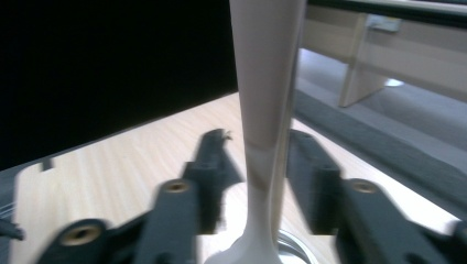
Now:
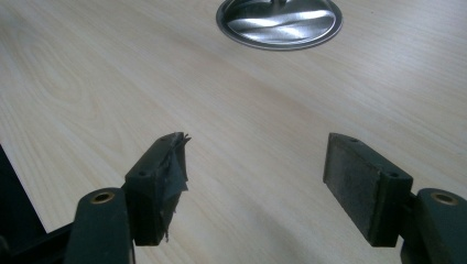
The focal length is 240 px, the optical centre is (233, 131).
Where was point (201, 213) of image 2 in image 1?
out of view
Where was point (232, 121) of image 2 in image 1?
out of view
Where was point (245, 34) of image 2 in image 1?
out of view
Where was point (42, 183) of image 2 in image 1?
out of view
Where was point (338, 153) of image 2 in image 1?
on the gripper
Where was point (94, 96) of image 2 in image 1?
out of view
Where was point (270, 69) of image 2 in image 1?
out of view
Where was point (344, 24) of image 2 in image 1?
out of view
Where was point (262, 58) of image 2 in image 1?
out of view
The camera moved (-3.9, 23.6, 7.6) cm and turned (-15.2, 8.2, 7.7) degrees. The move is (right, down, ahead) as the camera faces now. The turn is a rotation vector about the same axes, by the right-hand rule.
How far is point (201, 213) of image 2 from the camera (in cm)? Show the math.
Match in image 1: out of view, so can't triangulate
Estimated depth ≈ 15.1 cm
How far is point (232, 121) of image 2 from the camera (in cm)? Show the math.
Match in image 1: out of view, so can't triangulate
Estimated depth ≈ 19.4 cm
